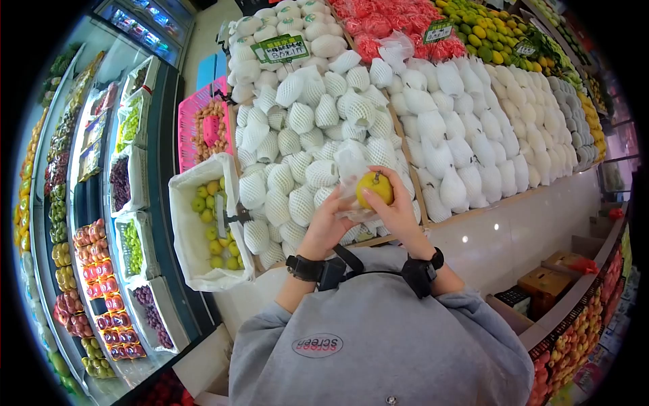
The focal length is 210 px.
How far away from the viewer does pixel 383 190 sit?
31.6cm

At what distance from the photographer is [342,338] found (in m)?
0.215

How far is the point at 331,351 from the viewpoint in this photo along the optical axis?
0.199 metres

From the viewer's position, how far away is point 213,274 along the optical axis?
25.19 inches

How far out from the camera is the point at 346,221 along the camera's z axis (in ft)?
1.230

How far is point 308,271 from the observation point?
1.171ft

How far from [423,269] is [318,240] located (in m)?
0.182

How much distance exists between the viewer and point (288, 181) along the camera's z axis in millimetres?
603

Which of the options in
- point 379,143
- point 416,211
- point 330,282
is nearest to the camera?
point 330,282

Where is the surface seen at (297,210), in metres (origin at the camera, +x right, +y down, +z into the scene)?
(-0.083, -0.023, 0.545)

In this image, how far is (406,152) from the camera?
23.69 inches

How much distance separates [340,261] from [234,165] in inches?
20.13

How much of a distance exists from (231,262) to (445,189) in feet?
2.702

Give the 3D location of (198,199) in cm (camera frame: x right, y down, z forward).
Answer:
(-54.7, -7.9, 74.5)

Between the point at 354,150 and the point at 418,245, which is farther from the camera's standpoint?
the point at 354,150

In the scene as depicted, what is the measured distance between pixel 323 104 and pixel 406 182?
1.136 feet

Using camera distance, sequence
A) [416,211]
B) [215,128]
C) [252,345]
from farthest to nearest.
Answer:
[215,128] → [416,211] → [252,345]

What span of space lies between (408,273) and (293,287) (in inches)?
7.80

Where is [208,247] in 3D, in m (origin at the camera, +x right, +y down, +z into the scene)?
(-0.516, 0.122, 0.777)

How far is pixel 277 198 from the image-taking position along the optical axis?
567 mm

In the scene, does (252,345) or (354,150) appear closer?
(252,345)

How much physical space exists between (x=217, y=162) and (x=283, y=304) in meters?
0.553

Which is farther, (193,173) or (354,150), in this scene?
(193,173)
